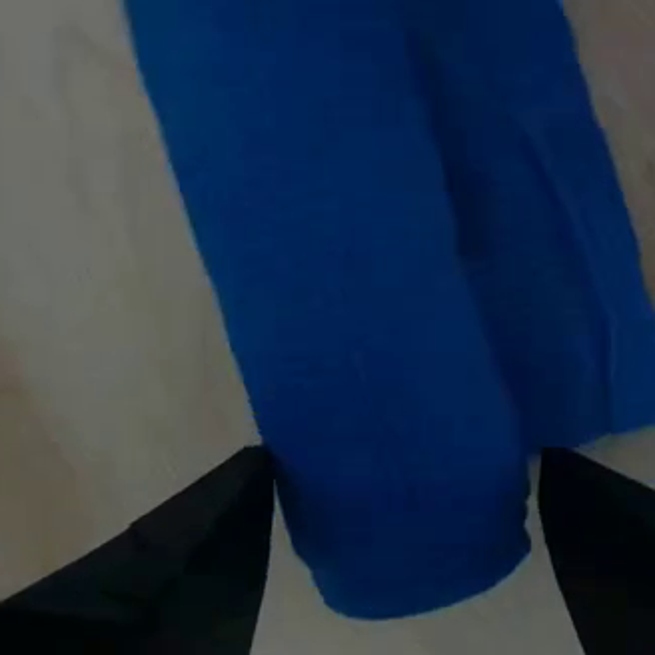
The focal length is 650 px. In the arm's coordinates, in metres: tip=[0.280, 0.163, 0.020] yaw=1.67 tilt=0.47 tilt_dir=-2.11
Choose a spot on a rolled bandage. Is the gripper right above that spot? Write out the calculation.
Rolled bandage: at (398, 540)
Spot straight below the gripper: (407, 472)
Error right in the image ≈ 0.002 m
Error up in the image ≈ -0.006 m
Image right, in the arm's axes = (cos(yaw), sin(yaw)) = (cos(1.67), sin(1.67)) = (-0.099, 0.995)
Image up, in the arm's axes = (-sin(yaw), cos(yaw)) = (-0.995, -0.099)
Move = error right × image right + error up × image up = 0.002 × (-0.099, 0.995) + (-0.006) × (-0.995, -0.099) = (0.006, 0.003) m
Goal = tip + move = (0.280, 0.163) + (0.006, 0.003) = (0.286, 0.166) m
Length of the move = √(0.006² + 0.003²) = 0.007 m
Lined up (within 0.02 m)? 0.007 < 0.02, so yes
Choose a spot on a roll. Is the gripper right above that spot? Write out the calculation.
Roll: at (388, 360)
Spot straight below the gripper: (407, 472)
Error right in the image ≈ 0.001 m
Error up in the image ≈ 0.020 m
Image right, in the arm's axes = (cos(yaw), sin(yaw)) = (cos(1.67), sin(1.67)) = (-0.099, 0.995)
Image up, in the arm's axes = (-sin(yaw), cos(yaw)) = (-0.995, -0.099)
Move = error right × image right + error up × image up = 0.001 × (-0.099, 0.995) + 0.020 × (-0.995, -0.099) = (-0.020, -0.001) m
Goal = tip + move = (0.280, 0.163) + (-0.020, -0.001) = (0.260, 0.162) m
Length of the move = √((-0.020)² + (-0.001)²) = 0.02002 m
Lined up (within 0.02 m)? 0.02002 ≥ 0.02, so no
